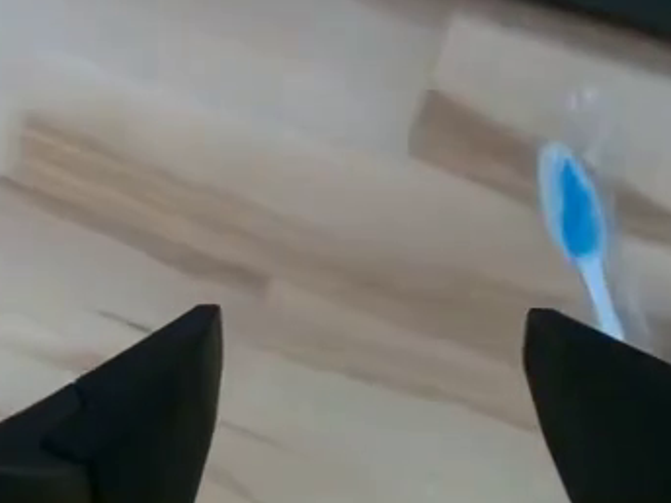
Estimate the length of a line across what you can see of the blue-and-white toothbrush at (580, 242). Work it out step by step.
Actual span ≈ 1.3 cm
Opposite edges: (560, 250), (607, 232)
Span in pixels = √((607 - 560)² + (250 - 232)²) = 50 px
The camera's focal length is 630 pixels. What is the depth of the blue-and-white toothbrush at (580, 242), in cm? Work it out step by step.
Distance = focal length × actual span / span in pixels = 630 × 1.3 / 50 = 16.4 cm
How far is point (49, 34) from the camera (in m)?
0.20
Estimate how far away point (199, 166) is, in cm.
19.3
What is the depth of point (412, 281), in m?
0.19
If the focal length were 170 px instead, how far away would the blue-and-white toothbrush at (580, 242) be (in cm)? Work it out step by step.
Distance = focal length × actual span / span in pixels = 170 × 1.3 / 50 = 4.4 cm
